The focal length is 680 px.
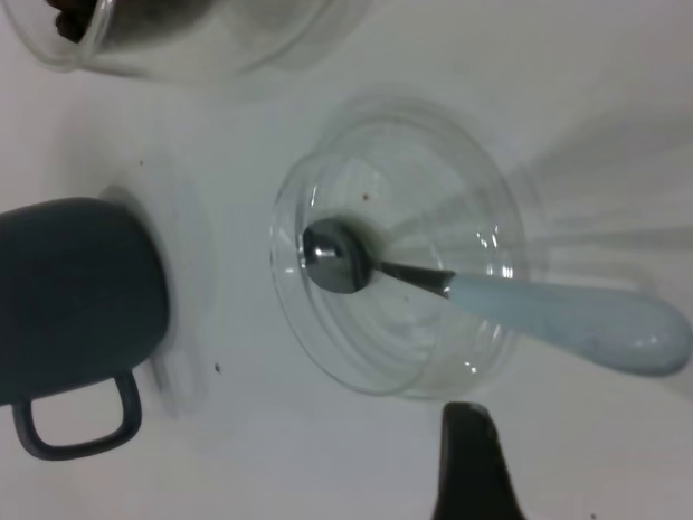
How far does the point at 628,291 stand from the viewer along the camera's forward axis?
0.524 feet

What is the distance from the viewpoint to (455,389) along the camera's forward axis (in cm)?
20.7

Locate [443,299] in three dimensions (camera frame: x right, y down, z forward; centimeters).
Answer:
(2.9, 1.2, 20.2)

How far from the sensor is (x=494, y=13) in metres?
0.169

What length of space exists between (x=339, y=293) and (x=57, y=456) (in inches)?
6.83

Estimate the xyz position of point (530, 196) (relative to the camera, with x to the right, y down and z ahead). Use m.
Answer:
(0.046, -0.016, 0.173)

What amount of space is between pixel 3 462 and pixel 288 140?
1.953 ft

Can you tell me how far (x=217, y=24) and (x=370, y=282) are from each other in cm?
11.4

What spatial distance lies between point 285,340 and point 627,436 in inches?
5.32

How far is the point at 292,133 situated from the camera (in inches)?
9.26

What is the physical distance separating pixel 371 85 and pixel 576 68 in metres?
0.065

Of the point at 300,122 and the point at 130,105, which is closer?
the point at 300,122

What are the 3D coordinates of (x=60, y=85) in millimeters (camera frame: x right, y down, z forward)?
(-154, -94, 368)

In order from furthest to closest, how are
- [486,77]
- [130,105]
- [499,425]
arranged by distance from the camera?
[130,105] > [499,425] > [486,77]

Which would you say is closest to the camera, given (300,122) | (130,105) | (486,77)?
(486,77)

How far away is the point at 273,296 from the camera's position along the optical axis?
0.265 m

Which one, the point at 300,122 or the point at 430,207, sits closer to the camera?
the point at 430,207

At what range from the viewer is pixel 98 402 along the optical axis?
0.436m

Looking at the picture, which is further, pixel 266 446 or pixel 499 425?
pixel 266 446

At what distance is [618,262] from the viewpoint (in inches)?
6.31

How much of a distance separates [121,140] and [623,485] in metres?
0.264

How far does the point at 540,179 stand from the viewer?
0.558 ft

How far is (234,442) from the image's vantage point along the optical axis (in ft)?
1.032
